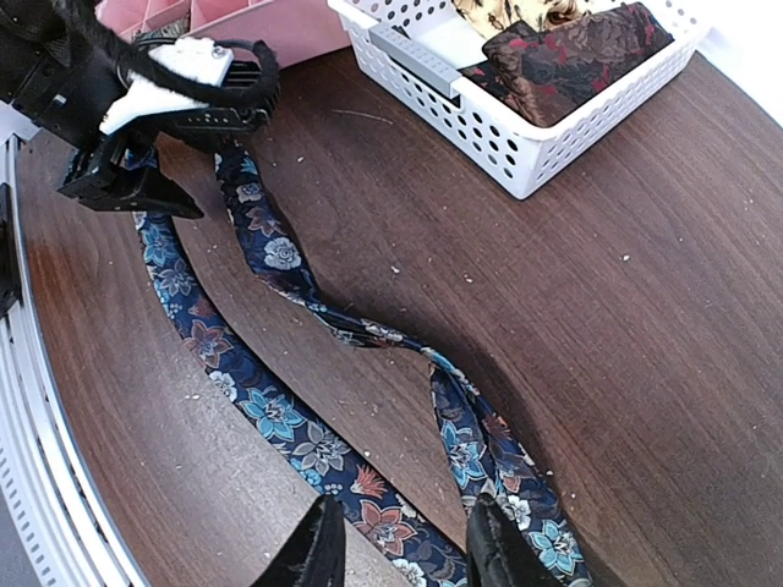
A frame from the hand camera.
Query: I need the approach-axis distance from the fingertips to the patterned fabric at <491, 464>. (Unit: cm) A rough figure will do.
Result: Looks like 10 centimeters.
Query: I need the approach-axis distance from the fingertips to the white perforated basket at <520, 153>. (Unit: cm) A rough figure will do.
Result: Looks like 18 centimeters.
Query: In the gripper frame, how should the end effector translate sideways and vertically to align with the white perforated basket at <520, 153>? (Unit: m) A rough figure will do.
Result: Move 0.07 meters right and 0.07 meters up.
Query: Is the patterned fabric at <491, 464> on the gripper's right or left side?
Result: Should be right.
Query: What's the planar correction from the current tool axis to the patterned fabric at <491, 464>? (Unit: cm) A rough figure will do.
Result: Move 5 centimeters right and 9 centimeters down.
